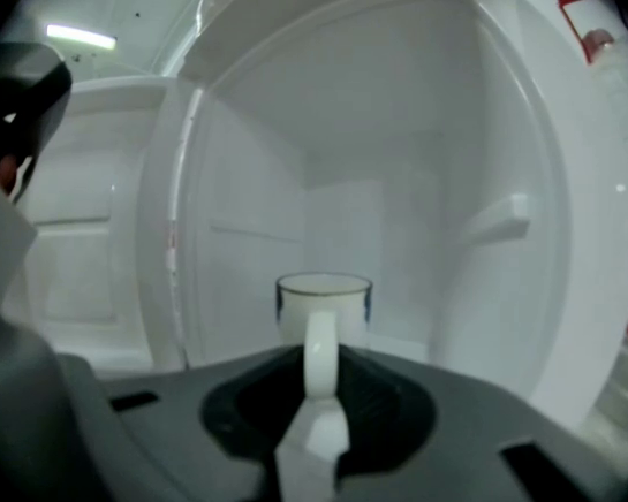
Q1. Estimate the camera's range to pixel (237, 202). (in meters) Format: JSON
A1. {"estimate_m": 0.178}

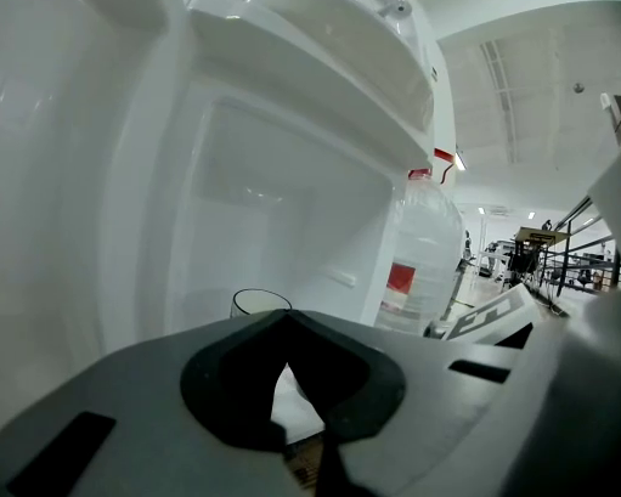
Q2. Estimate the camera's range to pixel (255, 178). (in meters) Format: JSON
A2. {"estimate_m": 0.276}

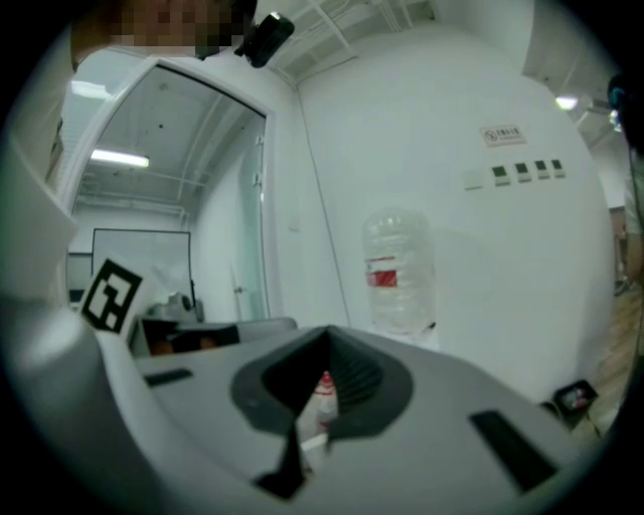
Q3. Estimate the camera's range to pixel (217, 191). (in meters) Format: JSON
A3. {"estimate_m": 2.091}

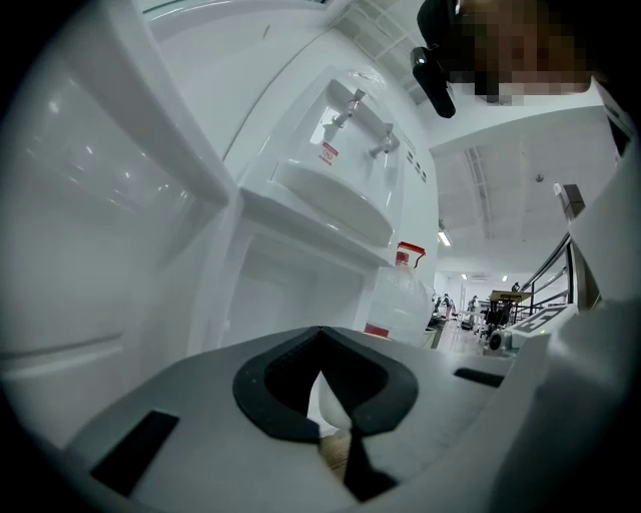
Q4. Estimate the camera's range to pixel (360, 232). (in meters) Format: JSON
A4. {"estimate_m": 0.223}

